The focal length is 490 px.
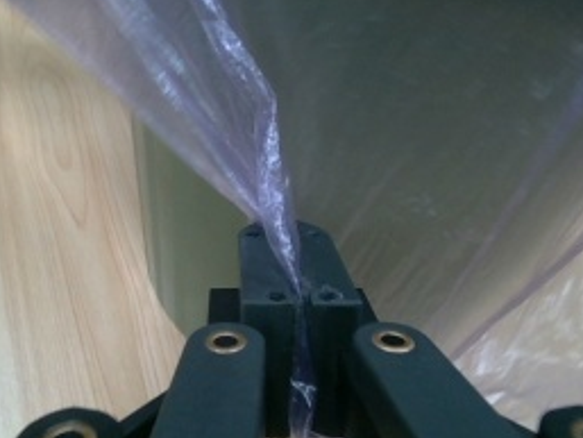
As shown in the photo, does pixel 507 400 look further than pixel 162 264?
Yes

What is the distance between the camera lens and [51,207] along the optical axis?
9.99 inches

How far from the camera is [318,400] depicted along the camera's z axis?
0.262 feet

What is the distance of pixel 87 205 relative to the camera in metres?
0.260

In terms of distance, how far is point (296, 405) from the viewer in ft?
0.266

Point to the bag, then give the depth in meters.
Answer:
(257, 164), 0.102 meters

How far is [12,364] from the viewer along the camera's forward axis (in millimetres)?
190

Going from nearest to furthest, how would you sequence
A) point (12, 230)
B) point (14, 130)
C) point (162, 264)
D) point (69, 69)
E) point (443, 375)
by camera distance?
point (443, 375) → point (162, 264) → point (12, 230) → point (14, 130) → point (69, 69)

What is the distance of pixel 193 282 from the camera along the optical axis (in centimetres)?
18.3

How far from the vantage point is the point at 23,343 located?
197 mm

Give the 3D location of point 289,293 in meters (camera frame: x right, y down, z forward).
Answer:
(-0.001, 0.012, 0.081)

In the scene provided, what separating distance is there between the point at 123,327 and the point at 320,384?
15.7cm

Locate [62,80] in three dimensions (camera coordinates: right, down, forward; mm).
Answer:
(-165, -100, 340)

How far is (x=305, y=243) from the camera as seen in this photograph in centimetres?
9.8

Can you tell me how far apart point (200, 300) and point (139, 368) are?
0.047 meters

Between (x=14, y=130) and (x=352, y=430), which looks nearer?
(x=352, y=430)

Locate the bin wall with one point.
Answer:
(196, 232)

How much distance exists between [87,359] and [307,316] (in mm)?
155

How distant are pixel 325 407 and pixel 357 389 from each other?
13 millimetres
